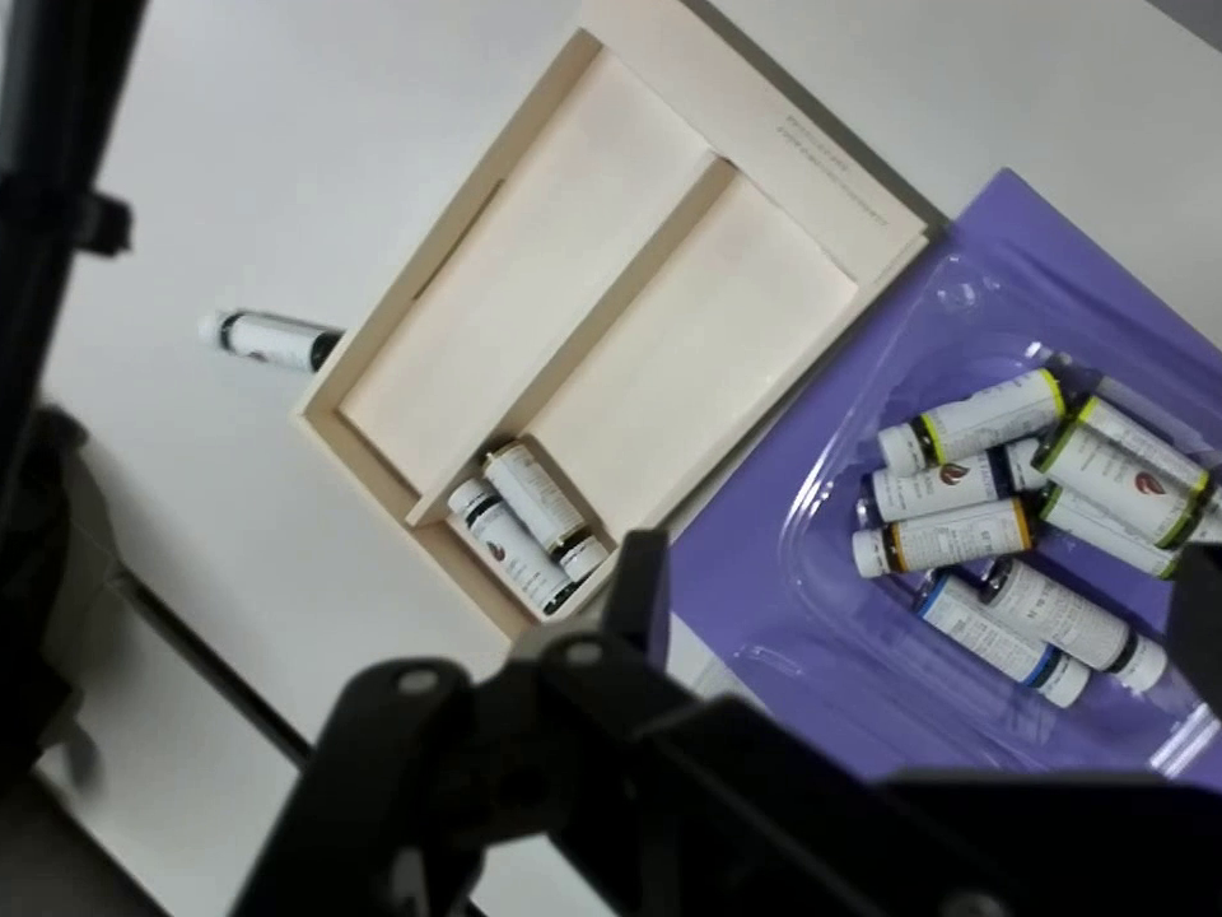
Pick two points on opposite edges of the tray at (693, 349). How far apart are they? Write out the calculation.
Real size ≈ 18.5 cm
Opposite edges: (463, 185), (740, 441)
Size in the image = √((740 - 463)² + (441 - 185)²) = 377 px
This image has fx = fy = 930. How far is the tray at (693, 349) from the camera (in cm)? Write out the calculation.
Depth = focal length × real size / size in the image = 930 × 18.5 / 377 = 45.6 cm
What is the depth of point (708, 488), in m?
0.46
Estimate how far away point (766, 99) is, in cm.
39.8
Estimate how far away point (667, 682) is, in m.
0.11
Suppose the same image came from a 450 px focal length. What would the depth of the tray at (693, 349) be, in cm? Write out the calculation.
Depth = focal length × real size / size in the image = 450 × 18.5 / 377 = 22.1 cm
